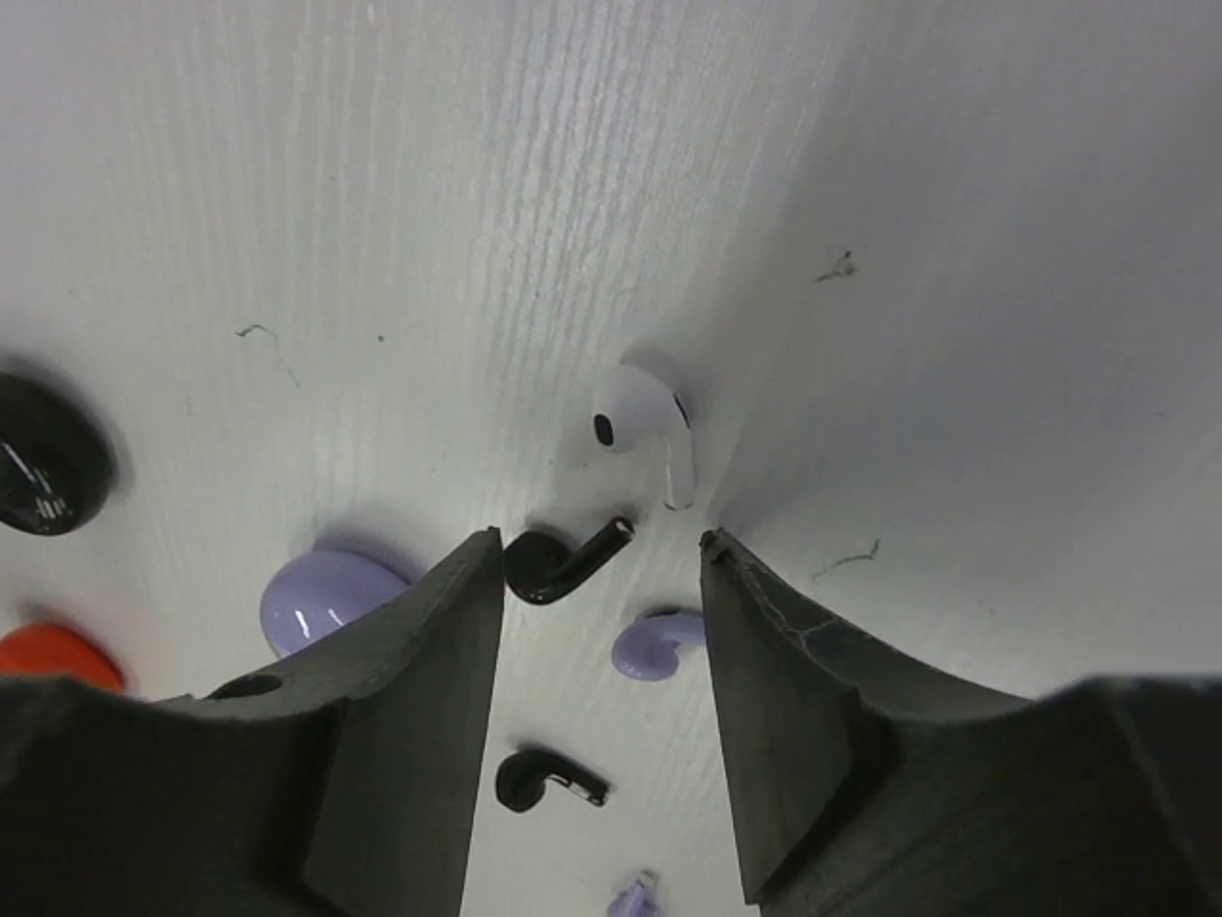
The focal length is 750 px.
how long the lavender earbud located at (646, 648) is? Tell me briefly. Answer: 2.1 cm end to end.
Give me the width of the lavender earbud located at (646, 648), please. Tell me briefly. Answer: Roughly 1.3 cm.
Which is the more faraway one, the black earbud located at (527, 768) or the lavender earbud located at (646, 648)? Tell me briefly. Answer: The farther one is the black earbud.
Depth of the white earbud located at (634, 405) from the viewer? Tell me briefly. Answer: It's about 14.1 cm away.
